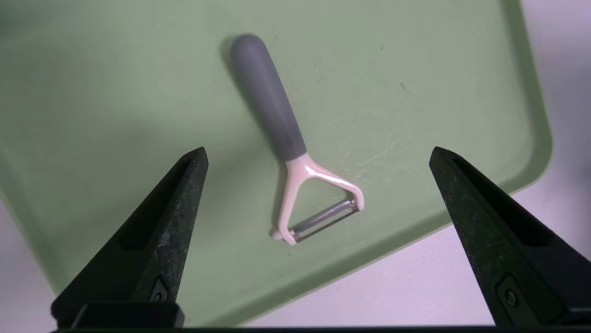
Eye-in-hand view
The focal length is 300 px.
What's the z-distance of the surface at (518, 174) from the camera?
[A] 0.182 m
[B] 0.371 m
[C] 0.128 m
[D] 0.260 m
D
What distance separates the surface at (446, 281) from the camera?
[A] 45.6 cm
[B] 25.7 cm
B
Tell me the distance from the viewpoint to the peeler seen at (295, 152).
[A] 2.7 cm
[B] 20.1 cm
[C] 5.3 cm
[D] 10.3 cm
B
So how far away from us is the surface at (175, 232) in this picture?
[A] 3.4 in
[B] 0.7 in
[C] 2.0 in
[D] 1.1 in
A
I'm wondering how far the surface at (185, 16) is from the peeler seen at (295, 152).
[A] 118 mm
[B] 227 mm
A
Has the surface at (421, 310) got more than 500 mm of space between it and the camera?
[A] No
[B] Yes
A
